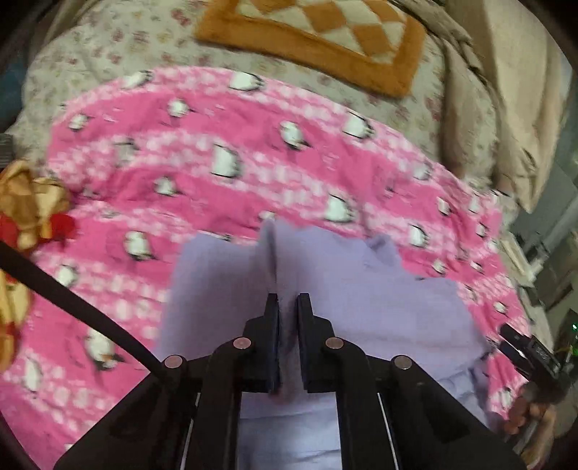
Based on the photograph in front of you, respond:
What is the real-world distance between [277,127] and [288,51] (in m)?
0.143

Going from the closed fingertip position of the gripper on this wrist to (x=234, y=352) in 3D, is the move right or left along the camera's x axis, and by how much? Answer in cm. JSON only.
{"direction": "left", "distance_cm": 2.0}

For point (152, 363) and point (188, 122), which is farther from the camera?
point (188, 122)

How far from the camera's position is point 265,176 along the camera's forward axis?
1.020ft

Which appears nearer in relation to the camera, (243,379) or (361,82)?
(243,379)

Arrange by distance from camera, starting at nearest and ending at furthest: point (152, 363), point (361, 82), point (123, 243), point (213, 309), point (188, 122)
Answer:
point (152, 363) < point (213, 309) < point (123, 243) < point (188, 122) < point (361, 82)

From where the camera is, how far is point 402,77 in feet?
0.930

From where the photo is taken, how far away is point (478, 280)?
16.30 inches

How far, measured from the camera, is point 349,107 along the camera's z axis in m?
0.327

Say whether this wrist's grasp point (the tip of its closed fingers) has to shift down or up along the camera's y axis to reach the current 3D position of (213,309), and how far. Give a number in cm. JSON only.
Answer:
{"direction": "down", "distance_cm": 2.4}

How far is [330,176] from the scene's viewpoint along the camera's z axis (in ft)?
1.083

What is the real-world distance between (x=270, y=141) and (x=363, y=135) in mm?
148

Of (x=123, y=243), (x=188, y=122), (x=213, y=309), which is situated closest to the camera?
(x=213, y=309)

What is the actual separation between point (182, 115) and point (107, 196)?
0.577ft

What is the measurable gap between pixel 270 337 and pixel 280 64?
0.380 meters

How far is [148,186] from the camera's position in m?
0.270

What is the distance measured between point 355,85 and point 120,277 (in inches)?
17.81

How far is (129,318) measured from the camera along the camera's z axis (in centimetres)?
17.2

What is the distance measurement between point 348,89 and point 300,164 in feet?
0.570

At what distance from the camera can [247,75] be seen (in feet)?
0.876

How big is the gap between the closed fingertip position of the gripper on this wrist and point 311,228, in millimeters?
216

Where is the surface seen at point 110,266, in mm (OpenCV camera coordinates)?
(-209, 28, 196)

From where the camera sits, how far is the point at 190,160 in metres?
0.277

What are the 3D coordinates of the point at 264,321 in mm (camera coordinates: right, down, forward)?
(-11, 36, 97)

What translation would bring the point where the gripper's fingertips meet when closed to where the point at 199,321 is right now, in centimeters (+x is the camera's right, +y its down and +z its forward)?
(-7.7, 3.4, 4.2)

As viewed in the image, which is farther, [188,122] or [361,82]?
[361,82]

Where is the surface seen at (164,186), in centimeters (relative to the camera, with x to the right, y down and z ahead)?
(-18.7, -8.3, 28.6)
